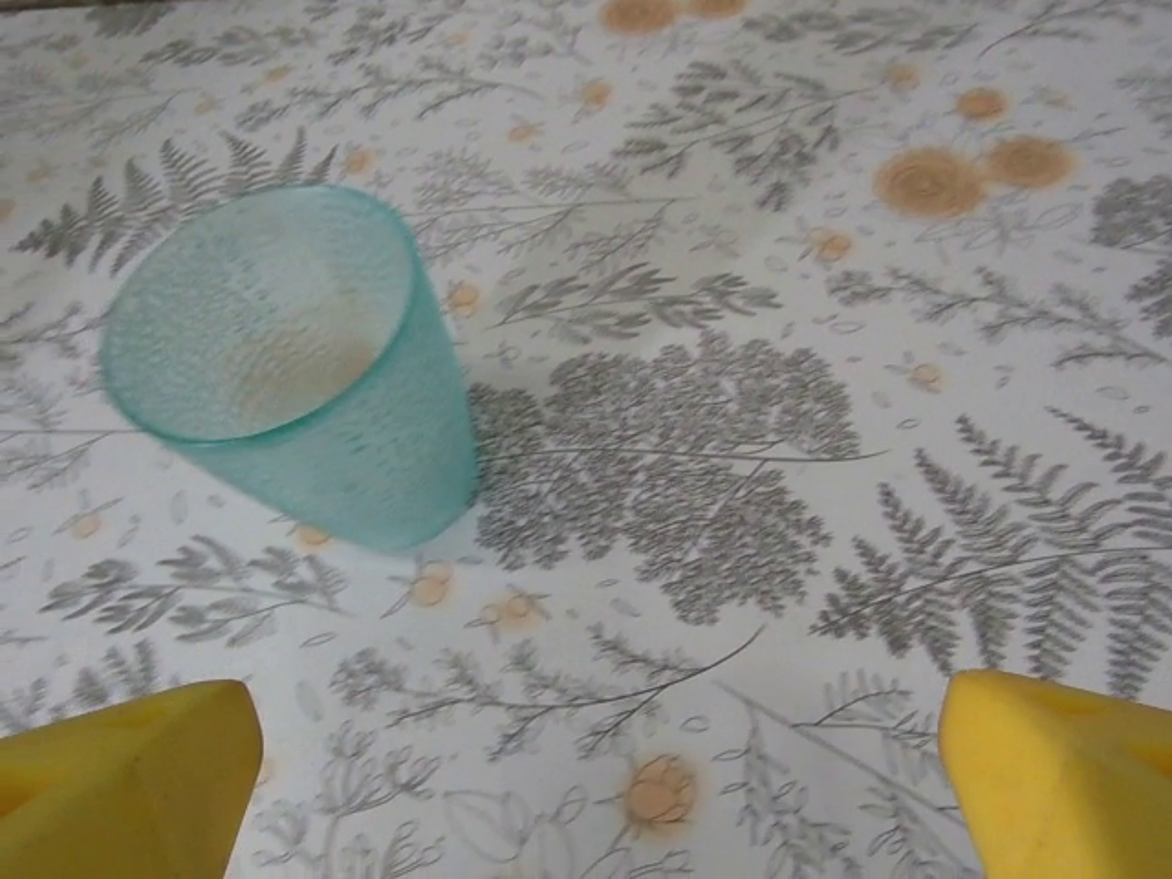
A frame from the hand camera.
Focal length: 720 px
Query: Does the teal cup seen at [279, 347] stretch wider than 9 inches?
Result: nope
